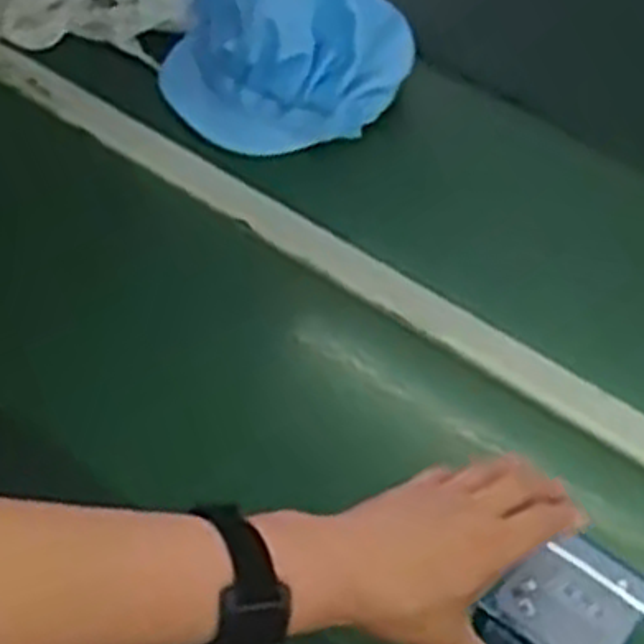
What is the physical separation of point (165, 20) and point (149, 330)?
0.305 m

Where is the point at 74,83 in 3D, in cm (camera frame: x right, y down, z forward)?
(-23.4, -22.7, 110.2)

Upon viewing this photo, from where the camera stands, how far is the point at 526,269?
1072 mm

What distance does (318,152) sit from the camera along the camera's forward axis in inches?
41.47

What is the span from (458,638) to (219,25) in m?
0.684

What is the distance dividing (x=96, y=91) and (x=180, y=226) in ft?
0.530

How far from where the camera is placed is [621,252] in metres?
1.063

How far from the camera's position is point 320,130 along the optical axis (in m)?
1.039

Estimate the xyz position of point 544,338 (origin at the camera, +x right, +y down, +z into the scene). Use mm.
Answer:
(212, 16, 1094)

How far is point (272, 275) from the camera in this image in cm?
114.5

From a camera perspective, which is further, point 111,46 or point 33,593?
point 111,46

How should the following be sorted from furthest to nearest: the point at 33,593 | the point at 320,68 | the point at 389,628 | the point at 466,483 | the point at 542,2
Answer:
the point at 542,2 → the point at 320,68 → the point at 466,483 → the point at 389,628 → the point at 33,593

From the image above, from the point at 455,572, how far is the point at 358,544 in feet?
0.165

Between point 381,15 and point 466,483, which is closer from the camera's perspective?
point 466,483

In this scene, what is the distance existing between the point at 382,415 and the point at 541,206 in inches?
10.84

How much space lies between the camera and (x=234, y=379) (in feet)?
3.903

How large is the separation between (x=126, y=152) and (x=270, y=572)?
2.087 ft

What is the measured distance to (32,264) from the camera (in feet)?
3.685

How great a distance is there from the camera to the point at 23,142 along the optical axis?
3.621ft

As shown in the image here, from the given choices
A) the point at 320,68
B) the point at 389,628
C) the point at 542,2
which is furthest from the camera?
the point at 542,2

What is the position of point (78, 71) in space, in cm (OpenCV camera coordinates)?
(-24.0, -24.7, 114.3)

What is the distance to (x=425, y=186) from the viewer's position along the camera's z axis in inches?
42.26

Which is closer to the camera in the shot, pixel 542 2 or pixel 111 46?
pixel 111 46
